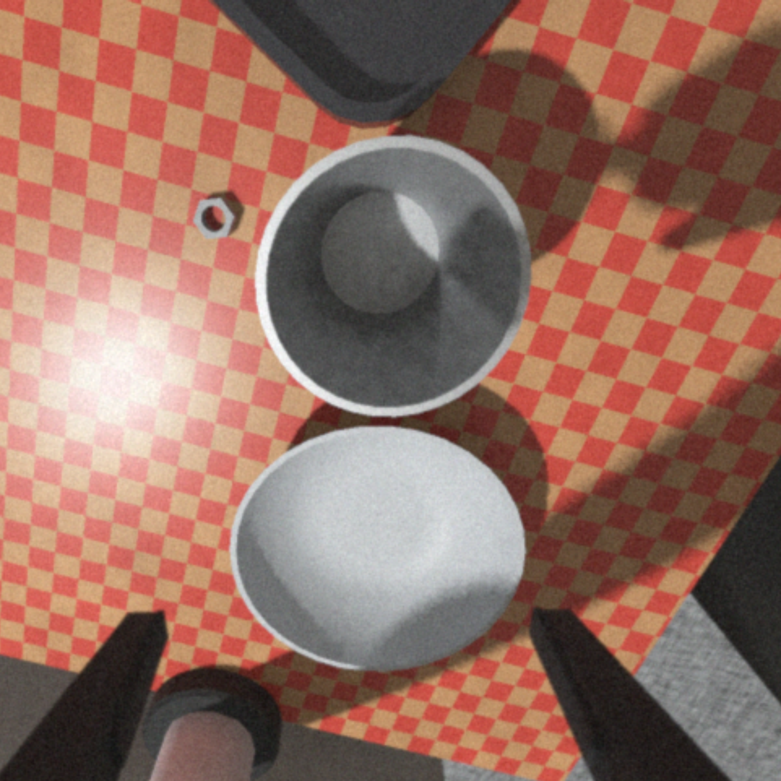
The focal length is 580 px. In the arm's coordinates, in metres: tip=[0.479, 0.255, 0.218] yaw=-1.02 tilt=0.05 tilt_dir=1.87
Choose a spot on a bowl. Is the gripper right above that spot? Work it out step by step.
Bowl: at (377, 547)
Going straight down, the gripper lands at: (351, 373)
Error right in the picture ≈ 0.015 m
Error up in the picture ≈ -0.100 m
Picture right, in the arm's axes = (cos(yaw), sin(yaw)) = (cos(-1.02), sin(-1.02)) = (0.523, -0.852)
Picture up, in the arm's axes = (-sin(yaw), cos(yaw)) = (0.852, 0.523)
Move = error right × picture right + error up × picture up = 0.015 × (0.523, -0.852) + (-0.100) × (0.852, 0.523) = (-0.077, -0.065) m
Goal = tip + move = (0.479, 0.255) + (-0.077, -0.065) = (0.402, 0.190) m
Distance to move = √((-0.077)² + (-0.065)²) = 0.101 m
Lined up (within 0.02 m)? 0.101 ≥ 0.02, so no
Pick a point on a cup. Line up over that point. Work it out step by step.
Cup: at (393, 275)
Going straight down, the gripper lands at: (351, 373)
Error right in the picture ≈ 0.019 m
Error up in the picture ≈ 0.048 m
Picture right, in the arm's axes = (cos(yaw), sin(yaw)) = (cos(-1.02), sin(-1.02)) = (0.523, -0.852)
Picture up, in the arm's axes = (-sin(yaw), cos(yaw)) = (0.852, 0.523)
Move = error right × picture right + error up × picture up = 0.019 × (0.523, -0.852) + 0.048 × (0.852, 0.523) = (0.051, 0.009) m
Goal = tip + move = (0.479, 0.255) + (0.051, 0.009) = (0.530, 0.264) m
Distance to move = √(0.051² + 0.009²) = 0.052 m
Lined up before moving (within 0.02 m)? 0.052 ≥ 0.02, so no
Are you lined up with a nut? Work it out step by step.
Nut: at (203, 223)
Going straight down, the gripper lands at: (351, 373)
Error right in the picture ≈ -0.066 m
Error up in the picture ≈ 0.072 m
Picture right, in the arm's axes = (cos(yaw), sin(yaw)) = (cos(-1.02), sin(-1.02)) = (0.523, -0.852)
Picture up, in the arm's axes = (-sin(yaw), cos(yaw)) = (0.852, 0.523)
Move = error right × picture right + error up × picture up = -0.066 × (0.523, -0.852) + 0.072 × (0.852, 0.523) = (0.027, 0.094) m
Goal = tip + move = (0.479, 0.255) + (0.027, 0.094) = (0.506, 0.349) m
Distance to move = √(0.027² + 0.094²) = 0.098 m
Lined up (within 0.02 m)? 0.098 ≥ 0.02, so no
